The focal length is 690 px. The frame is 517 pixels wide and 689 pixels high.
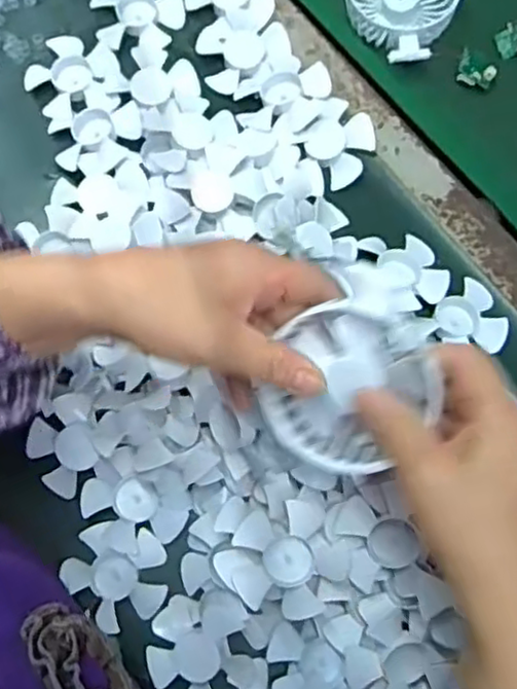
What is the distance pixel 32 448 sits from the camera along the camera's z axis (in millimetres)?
473

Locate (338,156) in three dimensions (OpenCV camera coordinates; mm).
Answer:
(61, -140, 546)

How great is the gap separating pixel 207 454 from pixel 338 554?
106mm

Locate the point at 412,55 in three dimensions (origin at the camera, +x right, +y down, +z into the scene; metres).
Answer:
(0.120, -0.220, 0.567)

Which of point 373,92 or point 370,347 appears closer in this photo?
point 370,347

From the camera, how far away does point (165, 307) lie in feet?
1.051

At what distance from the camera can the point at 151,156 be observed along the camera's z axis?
543 mm

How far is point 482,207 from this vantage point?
1.789 ft

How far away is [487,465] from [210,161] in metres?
0.331

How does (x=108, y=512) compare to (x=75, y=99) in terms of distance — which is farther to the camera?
(x=75, y=99)

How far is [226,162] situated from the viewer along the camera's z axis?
533 millimetres

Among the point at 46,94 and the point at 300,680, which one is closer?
the point at 300,680

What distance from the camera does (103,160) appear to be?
546 millimetres

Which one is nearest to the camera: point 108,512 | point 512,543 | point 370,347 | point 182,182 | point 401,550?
point 512,543

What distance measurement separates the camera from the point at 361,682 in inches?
16.13

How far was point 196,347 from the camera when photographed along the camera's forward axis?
325 millimetres

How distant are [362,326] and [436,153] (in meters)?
0.262

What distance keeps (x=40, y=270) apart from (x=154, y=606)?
0.239 m

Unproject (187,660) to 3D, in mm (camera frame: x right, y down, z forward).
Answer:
(-46, 206, 428)

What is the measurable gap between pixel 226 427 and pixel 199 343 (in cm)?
11.9

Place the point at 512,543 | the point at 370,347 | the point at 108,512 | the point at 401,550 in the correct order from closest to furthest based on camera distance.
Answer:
the point at 512,543, the point at 370,347, the point at 401,550, the point at 108,512

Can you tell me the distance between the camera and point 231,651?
42.5 centimetres

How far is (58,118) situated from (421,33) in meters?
0.290
